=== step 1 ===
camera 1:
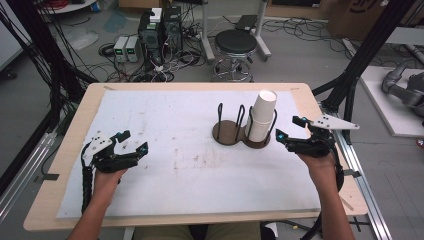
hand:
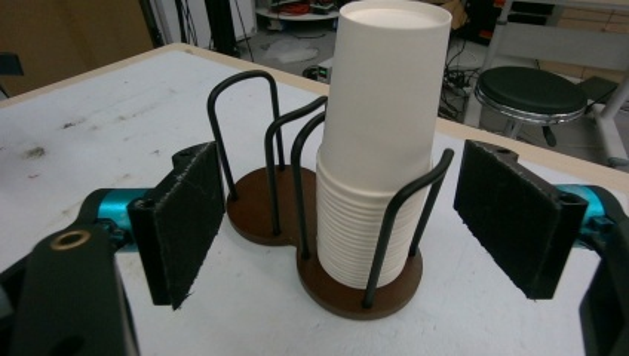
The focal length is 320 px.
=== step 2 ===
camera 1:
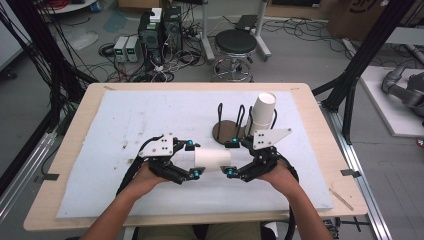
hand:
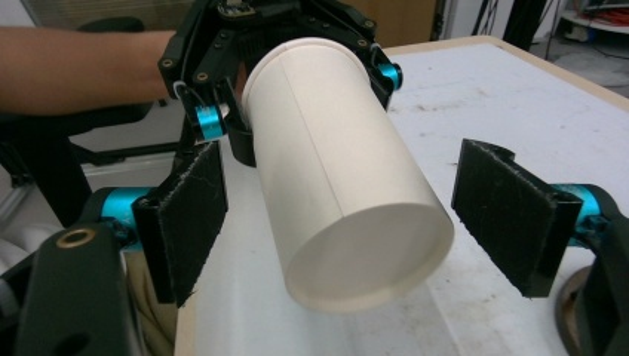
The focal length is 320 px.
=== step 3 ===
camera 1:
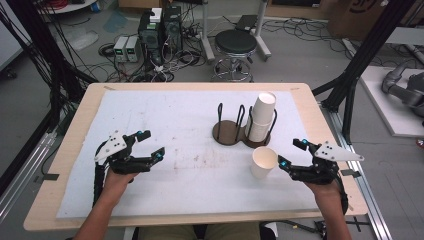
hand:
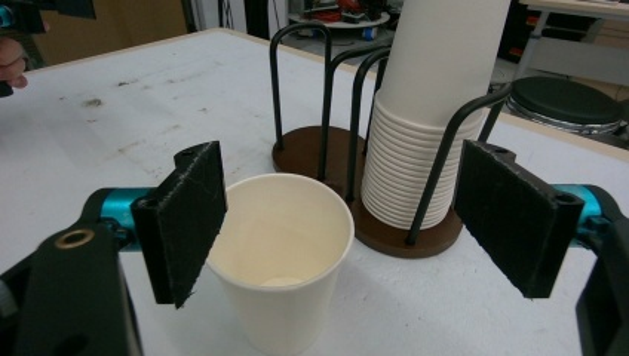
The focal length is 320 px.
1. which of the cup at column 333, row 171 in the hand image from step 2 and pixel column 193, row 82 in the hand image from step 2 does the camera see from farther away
Pixel column 193, row 82 in the hand image from step 2
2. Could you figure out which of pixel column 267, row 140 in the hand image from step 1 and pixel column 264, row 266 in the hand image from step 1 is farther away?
Pixel column 264, row 266 in the hand image from step 1
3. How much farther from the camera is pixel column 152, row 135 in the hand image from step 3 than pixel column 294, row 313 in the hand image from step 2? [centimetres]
16.0 cm
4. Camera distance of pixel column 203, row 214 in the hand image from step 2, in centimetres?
Approx. 9.1 cm
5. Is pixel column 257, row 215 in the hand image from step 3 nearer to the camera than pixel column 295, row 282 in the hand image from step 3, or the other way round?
Pixel column 257, row 215 in the hand image from step 3
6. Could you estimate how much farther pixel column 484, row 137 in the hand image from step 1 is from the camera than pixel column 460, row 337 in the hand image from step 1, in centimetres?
Approx. 19.6 cm
